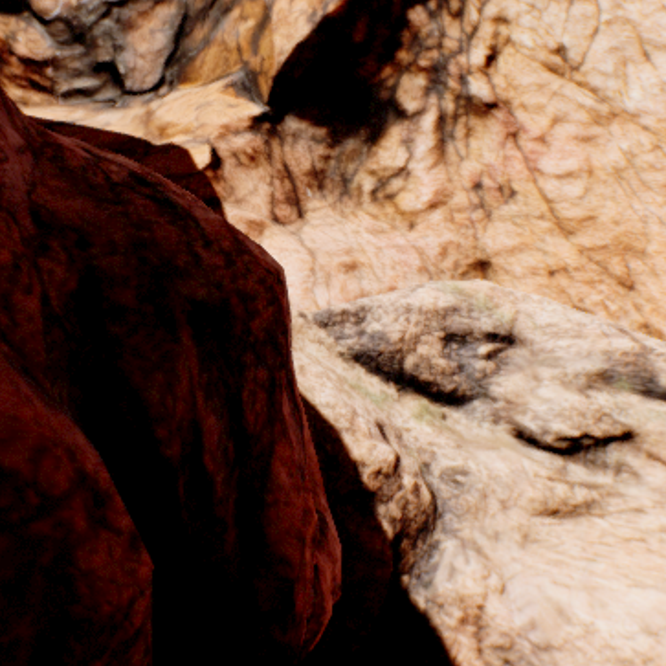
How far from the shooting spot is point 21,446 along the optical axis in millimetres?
1647

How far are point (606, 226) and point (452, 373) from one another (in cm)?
776

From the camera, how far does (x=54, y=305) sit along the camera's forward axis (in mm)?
2424

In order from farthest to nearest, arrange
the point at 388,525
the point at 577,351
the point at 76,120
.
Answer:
1. the point at 76,120
2. the point at 577,351
3. the point at 388,525

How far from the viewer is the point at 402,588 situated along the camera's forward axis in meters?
6.63

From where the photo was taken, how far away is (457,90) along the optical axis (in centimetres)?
1386

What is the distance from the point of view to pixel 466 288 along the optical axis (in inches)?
324

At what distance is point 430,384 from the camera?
782cm

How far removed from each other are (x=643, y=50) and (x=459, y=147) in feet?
22.1

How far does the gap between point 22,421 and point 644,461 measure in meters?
6.91

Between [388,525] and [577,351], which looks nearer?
[388,525]

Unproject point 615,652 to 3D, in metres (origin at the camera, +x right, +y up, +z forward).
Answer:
(2.36, -2.72, 5.90)

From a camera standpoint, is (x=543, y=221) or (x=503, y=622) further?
(x=543, y=221)

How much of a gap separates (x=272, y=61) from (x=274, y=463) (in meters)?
11.8

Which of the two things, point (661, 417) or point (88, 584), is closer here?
point (88, 584)

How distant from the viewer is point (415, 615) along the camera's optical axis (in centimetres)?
657

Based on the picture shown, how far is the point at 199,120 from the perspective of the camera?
11250 millimetres

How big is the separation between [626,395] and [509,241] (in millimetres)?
6056

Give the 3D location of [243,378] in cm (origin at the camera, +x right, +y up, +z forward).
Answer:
(-48, -23, 303)

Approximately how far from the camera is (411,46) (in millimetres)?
13731

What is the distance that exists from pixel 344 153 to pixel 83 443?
1281cm

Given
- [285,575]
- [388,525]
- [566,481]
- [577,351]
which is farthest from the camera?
[577,351]

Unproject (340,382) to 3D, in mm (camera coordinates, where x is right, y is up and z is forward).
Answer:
(26, -561, 7229)
